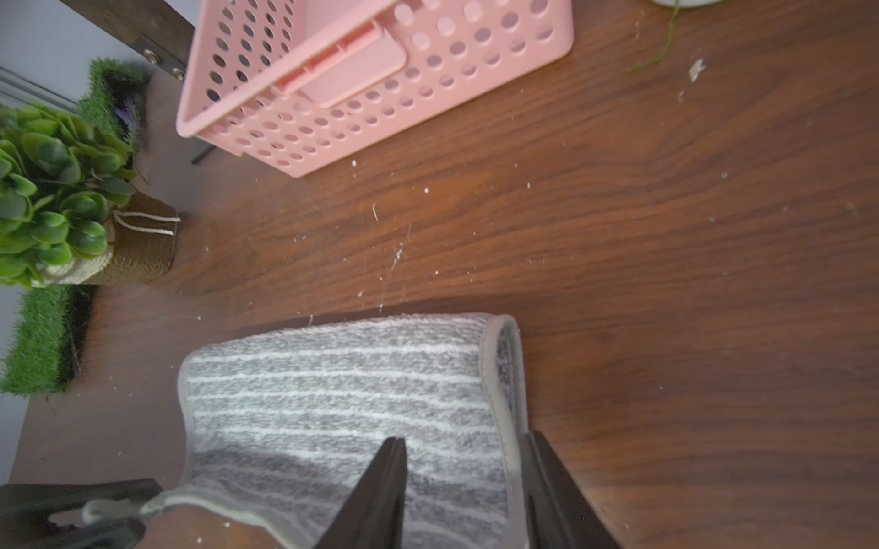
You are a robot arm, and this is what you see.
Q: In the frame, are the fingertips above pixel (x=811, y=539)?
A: Yes
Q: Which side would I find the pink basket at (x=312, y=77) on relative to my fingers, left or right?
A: Left
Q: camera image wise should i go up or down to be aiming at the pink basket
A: Up
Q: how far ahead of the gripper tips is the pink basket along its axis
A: About 5.3 inches
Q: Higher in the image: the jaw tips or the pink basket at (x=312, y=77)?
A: The pink basket at (x=312, y=77)
